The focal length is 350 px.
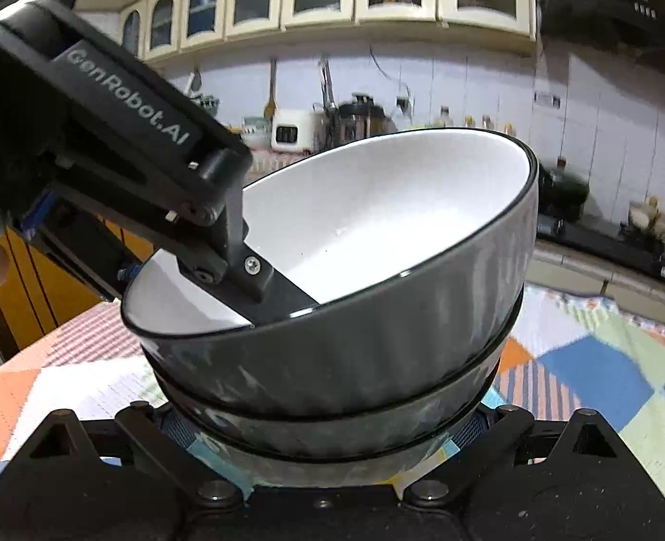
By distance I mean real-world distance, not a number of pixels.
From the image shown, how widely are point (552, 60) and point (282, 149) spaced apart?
4.267 feet

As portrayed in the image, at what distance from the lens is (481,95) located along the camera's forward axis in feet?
4.445

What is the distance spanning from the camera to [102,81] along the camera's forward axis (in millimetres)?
74

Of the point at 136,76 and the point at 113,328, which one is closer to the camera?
the point at 136,76

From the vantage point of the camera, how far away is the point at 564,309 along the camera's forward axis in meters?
0.413

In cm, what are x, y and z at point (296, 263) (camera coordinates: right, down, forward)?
(-1.6, -0.3, 16.6)

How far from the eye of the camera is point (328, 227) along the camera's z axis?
0.544 feet

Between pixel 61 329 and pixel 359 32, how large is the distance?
5.161 ft

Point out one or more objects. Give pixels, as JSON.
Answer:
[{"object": "top bowl", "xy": [351, 279]}]

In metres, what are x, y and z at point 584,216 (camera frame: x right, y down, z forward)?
(1.029, -0.248, 1.206)

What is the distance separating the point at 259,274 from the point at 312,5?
5.393 feet

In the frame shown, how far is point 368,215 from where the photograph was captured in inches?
6.34

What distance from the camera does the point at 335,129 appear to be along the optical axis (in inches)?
61.73

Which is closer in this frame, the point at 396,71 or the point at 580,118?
the point at 580,118

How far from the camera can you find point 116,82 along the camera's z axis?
0.077 meters

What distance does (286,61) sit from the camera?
66.30 inches

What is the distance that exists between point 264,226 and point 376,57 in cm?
167.2

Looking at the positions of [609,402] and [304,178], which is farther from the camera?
[609,402]
